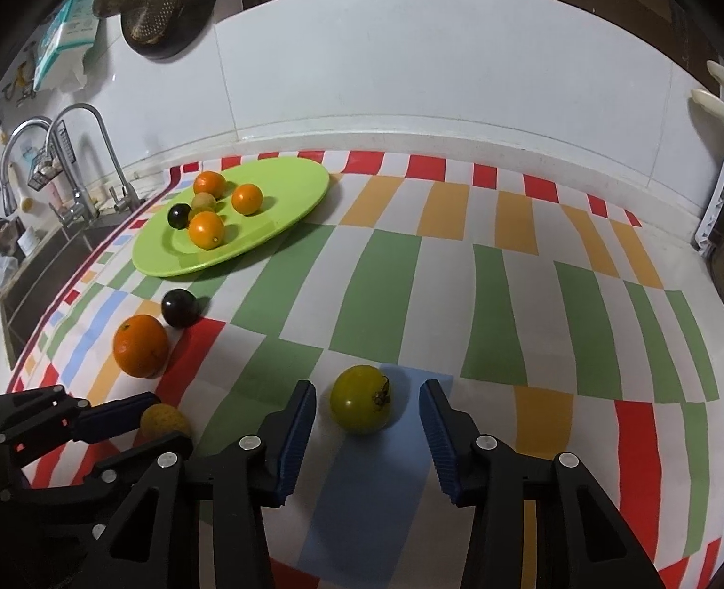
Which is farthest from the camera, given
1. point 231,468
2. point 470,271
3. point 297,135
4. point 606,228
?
point 297,135

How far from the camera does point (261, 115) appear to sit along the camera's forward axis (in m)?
0.33

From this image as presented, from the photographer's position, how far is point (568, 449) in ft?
0.32

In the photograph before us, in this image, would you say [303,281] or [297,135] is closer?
[303,281]

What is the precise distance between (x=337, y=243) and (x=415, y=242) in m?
0.06

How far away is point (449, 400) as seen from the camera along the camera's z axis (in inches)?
4.96

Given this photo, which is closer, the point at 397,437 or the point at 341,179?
the point at 397,437

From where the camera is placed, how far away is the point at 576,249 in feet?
0.65

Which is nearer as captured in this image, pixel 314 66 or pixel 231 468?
pixel 231 468

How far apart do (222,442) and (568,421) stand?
0.567 ft

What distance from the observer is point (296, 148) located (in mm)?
343

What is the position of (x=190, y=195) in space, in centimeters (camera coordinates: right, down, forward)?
(-21.5, -12.7, 30.3)

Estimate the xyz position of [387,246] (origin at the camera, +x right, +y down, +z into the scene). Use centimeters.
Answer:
(1.9, -3.6, 21.0)

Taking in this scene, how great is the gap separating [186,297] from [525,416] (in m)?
0.21

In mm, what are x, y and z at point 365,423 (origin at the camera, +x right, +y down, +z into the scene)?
(1, 51, 107)

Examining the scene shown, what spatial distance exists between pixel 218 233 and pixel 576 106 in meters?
0.39

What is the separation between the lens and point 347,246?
0.701ft

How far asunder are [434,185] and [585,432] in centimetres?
25.7

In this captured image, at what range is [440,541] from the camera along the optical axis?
0.265ft

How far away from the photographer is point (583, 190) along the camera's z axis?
0.839 feet

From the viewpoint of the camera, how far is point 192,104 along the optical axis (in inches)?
12.84

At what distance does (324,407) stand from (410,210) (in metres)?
0.18

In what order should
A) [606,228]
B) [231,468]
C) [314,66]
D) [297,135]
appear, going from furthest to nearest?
[297,135] > [314,66] > [606,228] > [231,468]
